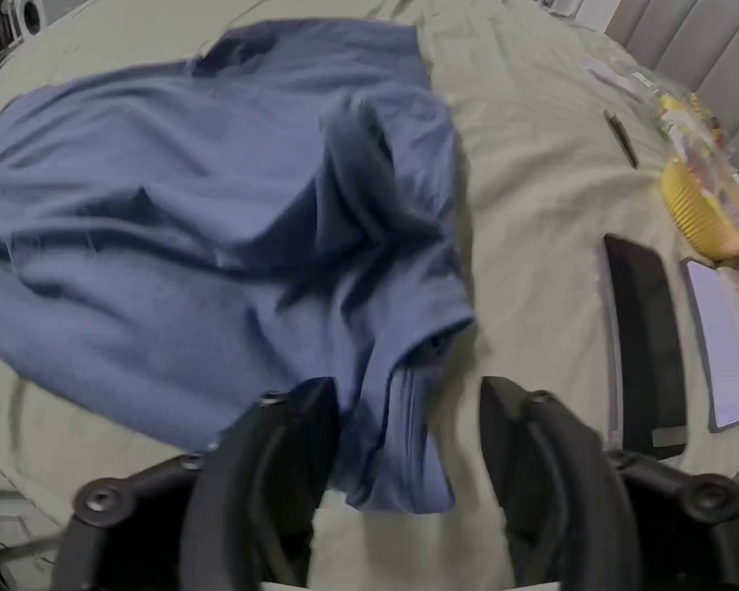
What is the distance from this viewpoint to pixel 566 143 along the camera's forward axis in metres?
0.228

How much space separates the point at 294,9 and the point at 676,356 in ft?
1.858

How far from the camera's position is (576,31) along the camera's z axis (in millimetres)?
439

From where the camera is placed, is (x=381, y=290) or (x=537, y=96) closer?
(x=381, y=290)

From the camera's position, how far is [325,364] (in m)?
0.181

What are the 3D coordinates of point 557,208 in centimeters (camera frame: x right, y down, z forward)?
(13.7, -6.1, 19.4)

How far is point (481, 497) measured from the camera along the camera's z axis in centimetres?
12.5

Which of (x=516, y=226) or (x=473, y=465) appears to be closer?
(x=473, y=465)

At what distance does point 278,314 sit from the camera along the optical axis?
19.3 centimetres

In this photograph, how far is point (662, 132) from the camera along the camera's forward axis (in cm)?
28.3

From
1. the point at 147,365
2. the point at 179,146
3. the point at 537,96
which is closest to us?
the point at 147,365

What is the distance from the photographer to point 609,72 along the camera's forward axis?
322mm

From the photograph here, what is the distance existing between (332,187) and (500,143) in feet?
0.476

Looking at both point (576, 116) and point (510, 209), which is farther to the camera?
point (576, 116)

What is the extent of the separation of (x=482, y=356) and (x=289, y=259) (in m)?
0.129

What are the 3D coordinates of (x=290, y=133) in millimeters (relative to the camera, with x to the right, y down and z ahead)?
(-75, -141, 250)

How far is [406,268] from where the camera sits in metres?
0.198

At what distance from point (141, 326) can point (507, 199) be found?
26.7 centimetres

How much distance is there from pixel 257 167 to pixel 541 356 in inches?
9.64

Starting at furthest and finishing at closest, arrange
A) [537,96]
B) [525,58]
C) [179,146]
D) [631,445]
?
[525,58] > [537,96] > [179,146] > [631,445]

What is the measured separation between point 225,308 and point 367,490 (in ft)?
0.449

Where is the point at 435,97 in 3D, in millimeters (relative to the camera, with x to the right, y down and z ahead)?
(61, -190, 255)

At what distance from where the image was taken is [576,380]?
148 mm
